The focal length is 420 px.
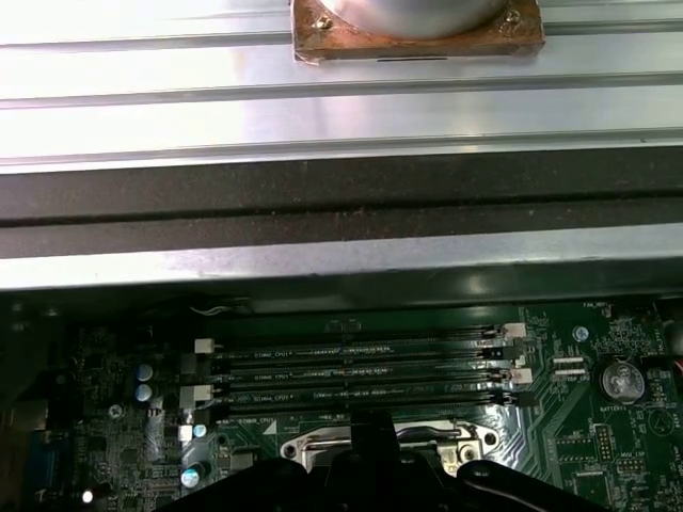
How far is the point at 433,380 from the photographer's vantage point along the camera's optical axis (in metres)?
0.20

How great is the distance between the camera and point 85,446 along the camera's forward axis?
0.20 m

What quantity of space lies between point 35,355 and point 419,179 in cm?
16.1

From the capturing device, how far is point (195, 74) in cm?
26.2

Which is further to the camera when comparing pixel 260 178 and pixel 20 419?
pixel 20 419

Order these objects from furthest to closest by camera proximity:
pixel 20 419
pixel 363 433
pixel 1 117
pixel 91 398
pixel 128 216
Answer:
1. pixel 1 117
2. pixel 91 398
3. pixel 20 419
4. pixel 363 433
5. pixel 128 216

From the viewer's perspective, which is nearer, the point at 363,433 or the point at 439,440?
the point at 363,433

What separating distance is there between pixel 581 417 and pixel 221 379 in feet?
0.57

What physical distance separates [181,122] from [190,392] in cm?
16.0

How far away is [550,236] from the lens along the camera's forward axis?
66 millimetres

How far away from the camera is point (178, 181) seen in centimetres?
6.5

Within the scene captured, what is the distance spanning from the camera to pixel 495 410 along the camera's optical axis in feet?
0.66

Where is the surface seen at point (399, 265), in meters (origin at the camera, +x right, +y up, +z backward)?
(0.009, -0.001, -0.065)

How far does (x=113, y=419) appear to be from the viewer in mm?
198

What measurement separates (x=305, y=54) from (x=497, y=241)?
235mm

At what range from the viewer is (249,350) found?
0.669 ft

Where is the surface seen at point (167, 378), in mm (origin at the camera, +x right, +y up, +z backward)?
(-84, -56, -202)

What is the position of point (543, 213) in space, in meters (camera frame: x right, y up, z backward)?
(0.032, 0.008, -0.067)

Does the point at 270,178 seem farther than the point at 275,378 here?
No

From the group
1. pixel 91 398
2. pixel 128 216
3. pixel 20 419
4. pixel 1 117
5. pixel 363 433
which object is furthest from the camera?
pixel 1 117

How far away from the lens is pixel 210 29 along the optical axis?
270 millimetres

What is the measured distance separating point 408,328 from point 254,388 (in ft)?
0.26

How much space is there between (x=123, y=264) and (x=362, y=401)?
0.512 ft
